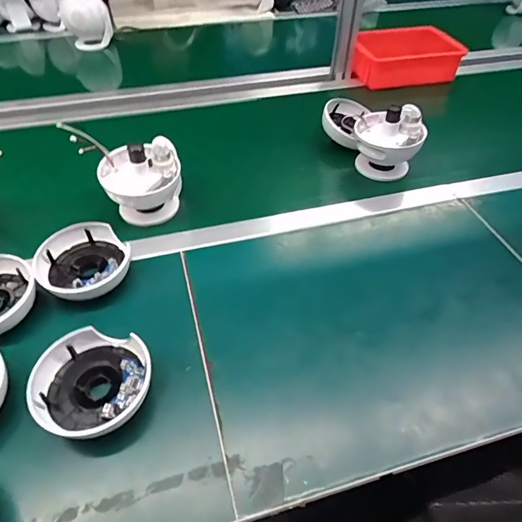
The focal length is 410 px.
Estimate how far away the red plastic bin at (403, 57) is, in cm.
102.6
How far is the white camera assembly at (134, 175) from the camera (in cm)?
63.4
